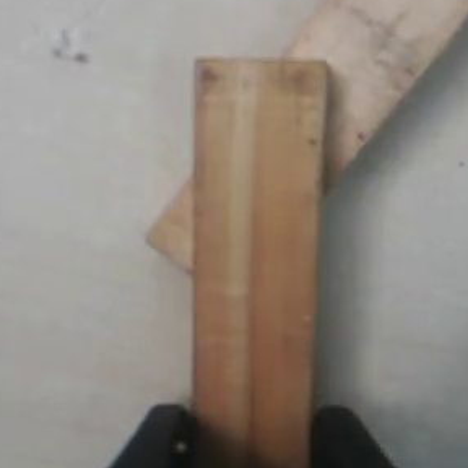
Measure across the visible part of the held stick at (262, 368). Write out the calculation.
Physical size ≈ 1.6 cm
Opposite edges: (194, 366), (313, 371)
Apparent size = sqrt((313 - 194)^2 + (371 - 366)^2) = 119 px
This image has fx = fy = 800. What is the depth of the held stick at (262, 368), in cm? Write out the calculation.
Depth = focal length * physical size / apparent size = 800 * 1.6 / 119 = 10.8 cm
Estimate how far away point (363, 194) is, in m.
0.127
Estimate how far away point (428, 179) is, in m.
0.128
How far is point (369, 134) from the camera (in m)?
0.112
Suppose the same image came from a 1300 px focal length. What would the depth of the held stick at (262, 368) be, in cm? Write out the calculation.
Depth = focal length * physical size / apparent size = 1300 * 1.6 / 119 = 17.5 cm
